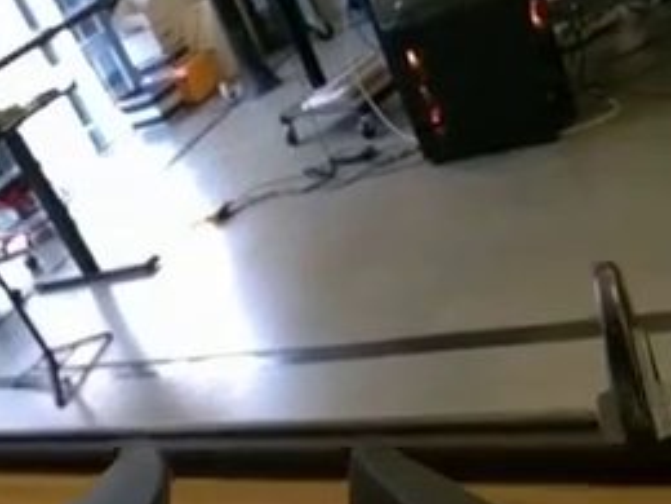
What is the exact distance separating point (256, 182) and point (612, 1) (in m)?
1.577

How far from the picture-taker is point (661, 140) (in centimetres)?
267.5

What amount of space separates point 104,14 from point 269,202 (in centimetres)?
254.0

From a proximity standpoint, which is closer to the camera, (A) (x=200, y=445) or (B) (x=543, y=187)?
(A) (x=200, y=445)

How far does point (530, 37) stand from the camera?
114.61 inches

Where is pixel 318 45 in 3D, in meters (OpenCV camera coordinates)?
(-0.123, -1.201, 5.118)

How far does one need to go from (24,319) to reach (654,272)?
89.61 inches

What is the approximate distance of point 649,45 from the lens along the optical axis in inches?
135.33

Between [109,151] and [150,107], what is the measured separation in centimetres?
42.1

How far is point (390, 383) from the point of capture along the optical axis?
206.7cm

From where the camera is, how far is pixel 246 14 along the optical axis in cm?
502.6

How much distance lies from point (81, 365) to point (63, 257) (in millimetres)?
1146

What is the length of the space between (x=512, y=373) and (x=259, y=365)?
2.492 ft

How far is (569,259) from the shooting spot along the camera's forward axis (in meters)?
2.269

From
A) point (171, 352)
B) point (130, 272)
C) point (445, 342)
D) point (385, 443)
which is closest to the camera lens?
point (385, 443)

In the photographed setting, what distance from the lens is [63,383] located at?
2802 mm

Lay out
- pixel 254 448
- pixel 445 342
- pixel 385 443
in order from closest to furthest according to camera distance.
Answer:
1. pixel 385 443
2. pixel 254 448
3. pixel 445 342

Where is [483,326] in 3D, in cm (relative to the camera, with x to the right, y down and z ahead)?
(35.2, 18.7, 213.7)

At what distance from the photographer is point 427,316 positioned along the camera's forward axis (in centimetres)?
227.9

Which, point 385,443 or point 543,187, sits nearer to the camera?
point 385,443

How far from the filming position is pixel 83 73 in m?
5.177

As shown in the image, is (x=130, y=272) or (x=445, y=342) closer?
(x=445, y=342)

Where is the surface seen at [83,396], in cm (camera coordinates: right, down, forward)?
(-83.3, 47.7, 267.5)
